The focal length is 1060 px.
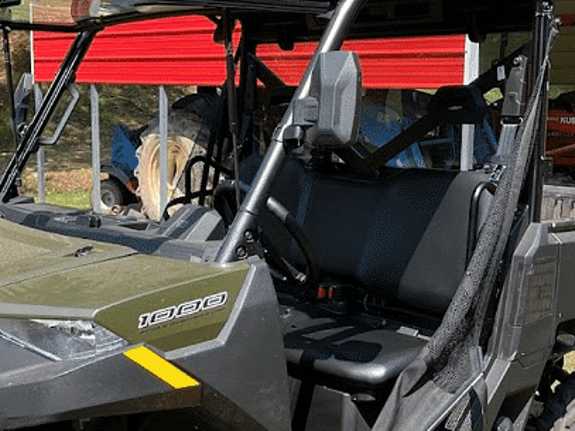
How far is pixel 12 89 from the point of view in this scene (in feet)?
13.9

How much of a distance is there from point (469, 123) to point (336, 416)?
141cm

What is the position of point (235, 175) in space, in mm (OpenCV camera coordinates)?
(-205, -152, 4164)

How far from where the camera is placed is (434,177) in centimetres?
421

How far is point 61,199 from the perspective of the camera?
15.2 m

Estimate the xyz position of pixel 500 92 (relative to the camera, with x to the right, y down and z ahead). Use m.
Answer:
(0.78, -0.44, 4.00)

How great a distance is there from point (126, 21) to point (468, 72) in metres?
3.68

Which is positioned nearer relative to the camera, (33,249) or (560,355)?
(33,249)

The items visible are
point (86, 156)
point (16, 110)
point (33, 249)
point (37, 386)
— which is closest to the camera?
point (37, 386)

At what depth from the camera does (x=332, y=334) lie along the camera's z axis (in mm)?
3992

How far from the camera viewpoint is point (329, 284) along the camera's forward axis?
4446 mm

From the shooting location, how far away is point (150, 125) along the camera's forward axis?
1243 cm

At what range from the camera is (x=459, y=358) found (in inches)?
147

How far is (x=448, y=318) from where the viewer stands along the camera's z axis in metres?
3.66

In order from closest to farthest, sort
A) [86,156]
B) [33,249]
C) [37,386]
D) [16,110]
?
[37,386], [33,249], [16,110], [86,156]

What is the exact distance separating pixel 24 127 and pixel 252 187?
1.48 m

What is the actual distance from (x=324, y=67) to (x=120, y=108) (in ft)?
62.5

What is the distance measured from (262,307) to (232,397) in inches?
11.1

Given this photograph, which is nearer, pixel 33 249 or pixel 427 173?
pixel 33 249

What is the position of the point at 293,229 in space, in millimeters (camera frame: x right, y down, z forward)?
(20, 54, 3968)

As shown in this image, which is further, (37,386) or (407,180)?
(407,180)

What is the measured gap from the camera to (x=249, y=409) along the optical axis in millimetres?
3069

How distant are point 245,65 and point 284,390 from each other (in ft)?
5.80
